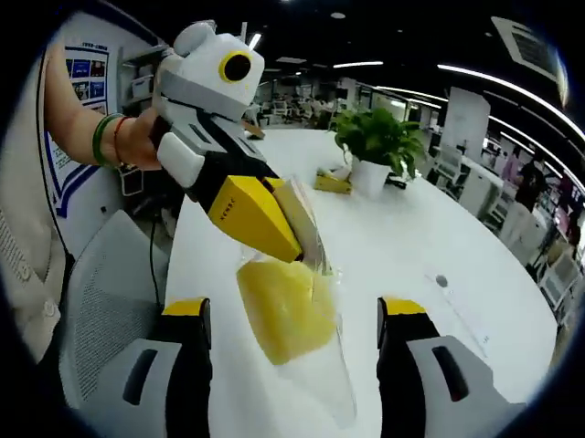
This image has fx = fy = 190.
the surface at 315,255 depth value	89 millimeters
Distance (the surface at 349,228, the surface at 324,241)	92 millimeters
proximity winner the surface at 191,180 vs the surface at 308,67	The surface at 191,180
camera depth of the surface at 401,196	703 millimeters
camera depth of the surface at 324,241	463 millimeters
